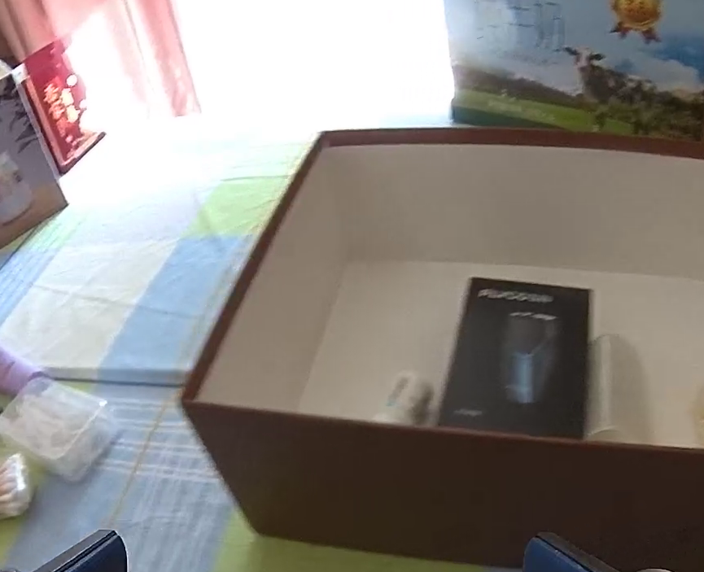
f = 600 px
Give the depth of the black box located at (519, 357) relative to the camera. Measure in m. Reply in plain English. The depth is 0.333 metres.
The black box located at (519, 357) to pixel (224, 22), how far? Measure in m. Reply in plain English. Somewhere around 1.555 metres.
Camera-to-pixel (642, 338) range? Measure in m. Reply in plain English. 0.389 metres.
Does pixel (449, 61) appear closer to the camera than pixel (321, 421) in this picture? Nope.
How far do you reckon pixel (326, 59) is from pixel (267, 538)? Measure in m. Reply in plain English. Close to 1.669 metres.
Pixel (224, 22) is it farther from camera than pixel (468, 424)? Yep.
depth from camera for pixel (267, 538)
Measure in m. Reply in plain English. Approximately 0.318 metres.
